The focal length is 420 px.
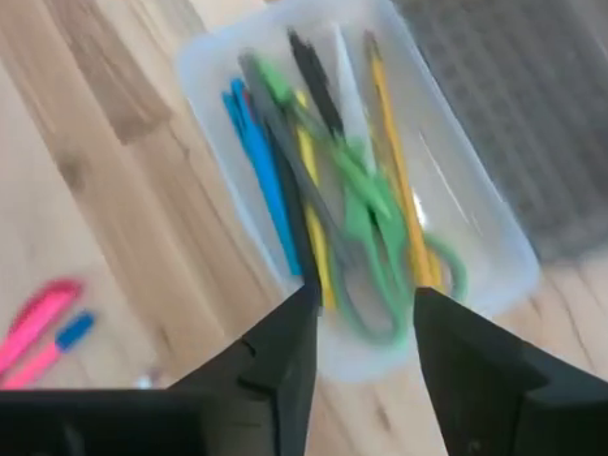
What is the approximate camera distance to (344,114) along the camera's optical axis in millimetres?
265

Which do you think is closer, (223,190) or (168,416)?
(168,416)

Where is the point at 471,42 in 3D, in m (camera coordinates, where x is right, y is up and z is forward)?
(0.113, 0.124, 0.276)

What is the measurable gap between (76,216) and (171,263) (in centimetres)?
7.0

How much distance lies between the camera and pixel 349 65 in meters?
0.277

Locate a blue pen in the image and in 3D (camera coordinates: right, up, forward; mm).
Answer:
(261, 168), at (-26, 36, 261)

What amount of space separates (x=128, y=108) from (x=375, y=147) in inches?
6.55

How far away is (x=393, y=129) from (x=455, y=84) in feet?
0.174

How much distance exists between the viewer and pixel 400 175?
256 millimetres

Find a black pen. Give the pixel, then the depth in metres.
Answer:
[310, 74], 0.271 metres

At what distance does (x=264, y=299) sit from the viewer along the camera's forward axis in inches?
10.53

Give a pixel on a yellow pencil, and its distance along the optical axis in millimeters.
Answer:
[393,149], 263 millimeters

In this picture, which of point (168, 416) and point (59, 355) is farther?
point (59, 355)

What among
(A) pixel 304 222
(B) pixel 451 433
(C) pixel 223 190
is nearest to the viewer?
(B) pixel 451 433

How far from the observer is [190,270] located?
0.272 metres

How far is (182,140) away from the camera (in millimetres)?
282

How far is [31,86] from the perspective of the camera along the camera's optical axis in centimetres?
29.3

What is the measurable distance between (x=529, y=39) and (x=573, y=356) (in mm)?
208

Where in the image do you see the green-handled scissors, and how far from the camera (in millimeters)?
[369, 222], 245 millimeters

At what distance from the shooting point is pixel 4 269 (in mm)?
279

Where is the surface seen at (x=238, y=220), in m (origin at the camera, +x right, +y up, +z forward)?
(-0.041, 0.005, 0.274)
